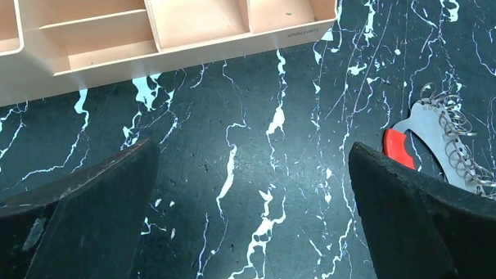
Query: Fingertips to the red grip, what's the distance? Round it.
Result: 8 inches
